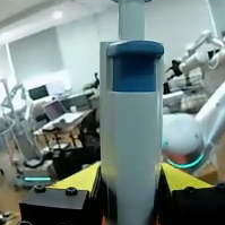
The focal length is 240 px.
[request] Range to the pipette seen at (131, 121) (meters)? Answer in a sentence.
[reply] The depth of the pipette seen at (131, 121) is 0.086 meters.
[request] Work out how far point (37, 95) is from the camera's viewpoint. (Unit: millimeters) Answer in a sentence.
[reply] Seen from the camera, point (37, 95) lies at a depth of 5615 millimeters.
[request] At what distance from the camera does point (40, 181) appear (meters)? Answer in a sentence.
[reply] The range from the camera to point (40, 181) is 2.788 meters.
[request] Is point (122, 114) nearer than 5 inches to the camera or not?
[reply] Yep.
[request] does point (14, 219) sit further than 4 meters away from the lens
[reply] Nope.
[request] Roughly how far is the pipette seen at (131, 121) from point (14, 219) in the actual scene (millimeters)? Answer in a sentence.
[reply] The pipette seen at (131, 121) and point (14, 219) are 2697 millimeters apart.
